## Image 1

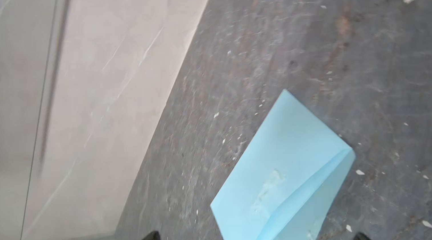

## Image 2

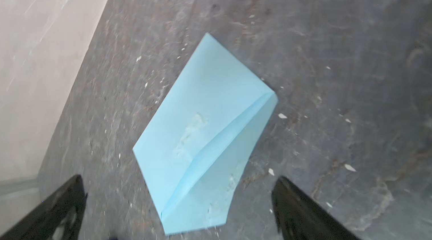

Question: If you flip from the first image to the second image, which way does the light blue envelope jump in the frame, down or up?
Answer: up

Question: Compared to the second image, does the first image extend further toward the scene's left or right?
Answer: left

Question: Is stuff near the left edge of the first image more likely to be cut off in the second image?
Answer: yes

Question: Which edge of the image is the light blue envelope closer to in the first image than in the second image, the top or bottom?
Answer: bottom

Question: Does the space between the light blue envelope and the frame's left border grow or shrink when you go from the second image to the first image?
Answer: grow

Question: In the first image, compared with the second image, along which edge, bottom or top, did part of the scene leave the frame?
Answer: bottom

